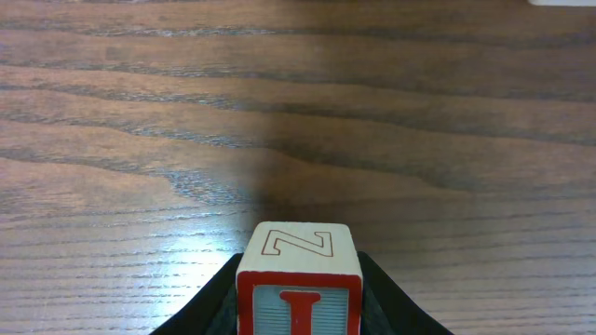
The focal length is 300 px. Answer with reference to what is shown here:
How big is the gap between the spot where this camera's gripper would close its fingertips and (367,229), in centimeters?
3.4

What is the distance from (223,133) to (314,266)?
6.1 cm

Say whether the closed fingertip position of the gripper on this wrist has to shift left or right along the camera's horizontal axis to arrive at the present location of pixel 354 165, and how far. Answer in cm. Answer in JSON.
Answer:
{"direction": "right", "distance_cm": 2.2}

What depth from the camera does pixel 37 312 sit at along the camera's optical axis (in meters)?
0.118

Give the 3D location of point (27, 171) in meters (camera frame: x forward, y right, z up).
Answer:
(0.115, -0.103, -0.002)

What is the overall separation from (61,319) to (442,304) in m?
0.148

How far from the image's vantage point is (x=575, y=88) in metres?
0.107

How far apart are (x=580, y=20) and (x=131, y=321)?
7.84 inches

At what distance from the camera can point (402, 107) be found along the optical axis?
10.9cm

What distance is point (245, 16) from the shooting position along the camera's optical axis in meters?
0.109

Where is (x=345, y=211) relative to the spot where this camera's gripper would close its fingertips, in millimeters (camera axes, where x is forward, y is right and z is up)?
(17, 19, 18)

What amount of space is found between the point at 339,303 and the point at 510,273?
81 millimetres

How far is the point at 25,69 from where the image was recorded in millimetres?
112

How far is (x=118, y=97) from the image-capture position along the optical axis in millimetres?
112

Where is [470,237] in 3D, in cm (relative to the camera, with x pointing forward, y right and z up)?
(11.1, 6.5, -2.7)

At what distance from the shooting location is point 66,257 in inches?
4.58

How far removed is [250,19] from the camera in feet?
0.357

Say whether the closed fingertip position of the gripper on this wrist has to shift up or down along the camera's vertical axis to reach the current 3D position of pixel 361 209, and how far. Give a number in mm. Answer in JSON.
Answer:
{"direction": "up", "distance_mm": 19}

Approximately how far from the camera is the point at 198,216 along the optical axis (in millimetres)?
114

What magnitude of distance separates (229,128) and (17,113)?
0.081m

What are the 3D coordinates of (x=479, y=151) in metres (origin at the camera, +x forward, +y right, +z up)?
(0.109, 0.067, 0.005)

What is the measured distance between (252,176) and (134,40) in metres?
0.066
